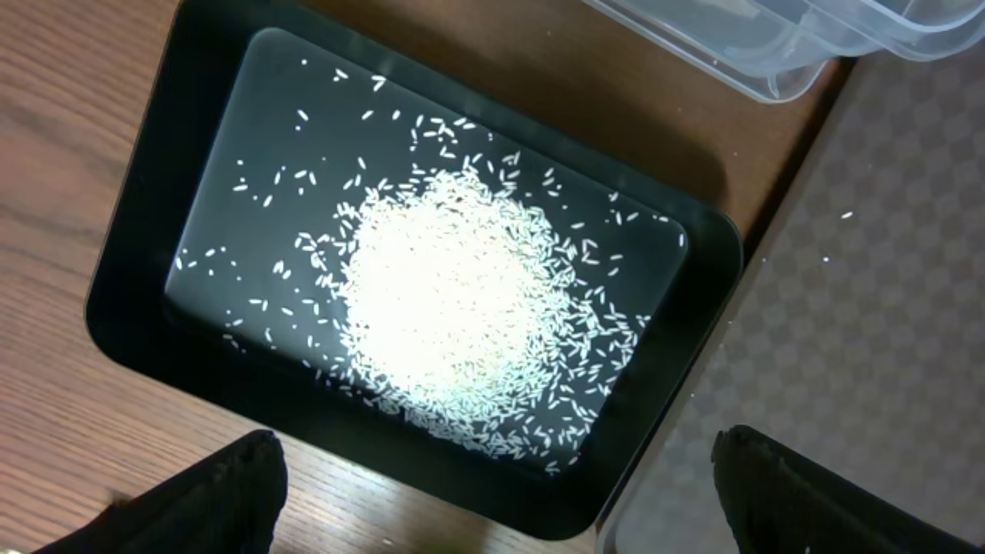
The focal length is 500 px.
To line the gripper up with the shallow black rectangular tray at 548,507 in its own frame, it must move 6.5 in down.
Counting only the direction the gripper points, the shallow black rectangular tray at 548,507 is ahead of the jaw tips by 4.8 in.
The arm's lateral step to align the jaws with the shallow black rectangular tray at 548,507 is 1.2 in right.
